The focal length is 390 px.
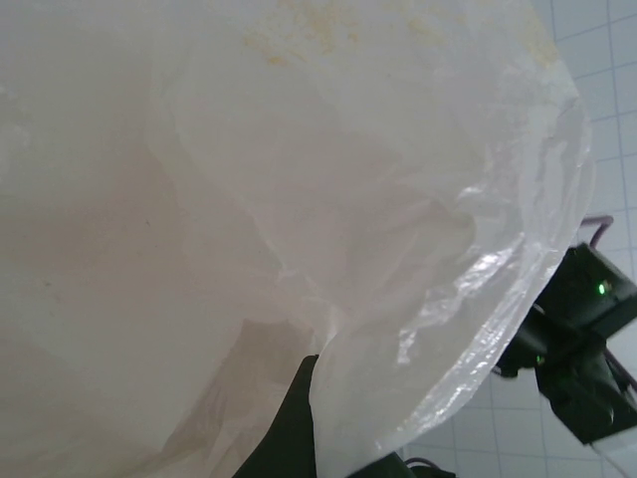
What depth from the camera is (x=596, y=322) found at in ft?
1.065

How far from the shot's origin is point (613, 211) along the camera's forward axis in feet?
2.102

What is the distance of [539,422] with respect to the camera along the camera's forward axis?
27.80 inches

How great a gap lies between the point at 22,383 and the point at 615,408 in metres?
0.428

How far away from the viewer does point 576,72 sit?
0.635 m

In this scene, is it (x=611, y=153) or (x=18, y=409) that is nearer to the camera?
(x=18, y=409)

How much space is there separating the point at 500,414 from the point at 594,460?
15.9cm

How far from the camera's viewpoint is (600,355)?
1.094 ft

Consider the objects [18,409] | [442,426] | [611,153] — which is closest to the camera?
[18,409]

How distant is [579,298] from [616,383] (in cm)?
9.2

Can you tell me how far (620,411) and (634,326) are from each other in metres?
0.426

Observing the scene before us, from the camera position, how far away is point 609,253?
2.131 feet

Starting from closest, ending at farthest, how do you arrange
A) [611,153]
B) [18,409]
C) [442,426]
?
[18,409]
[611,153]
[442,426]

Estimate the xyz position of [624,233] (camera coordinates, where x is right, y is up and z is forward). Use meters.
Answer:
(0.509, 0.012, 0.639)

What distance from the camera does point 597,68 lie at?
62.4 centimetres

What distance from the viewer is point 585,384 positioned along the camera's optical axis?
328 millimetres

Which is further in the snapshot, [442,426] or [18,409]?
[442,426]

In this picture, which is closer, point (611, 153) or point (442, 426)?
point (611, 153)

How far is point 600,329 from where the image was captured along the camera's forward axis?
326 millimetres

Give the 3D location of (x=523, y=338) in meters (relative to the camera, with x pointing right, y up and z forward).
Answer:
(0.183, -0.086, 0.345)

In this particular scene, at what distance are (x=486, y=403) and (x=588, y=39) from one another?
26.03 inches

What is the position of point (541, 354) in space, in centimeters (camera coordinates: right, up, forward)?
(20.1, -10.1, 34.5)

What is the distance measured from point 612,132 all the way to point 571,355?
1.567ft
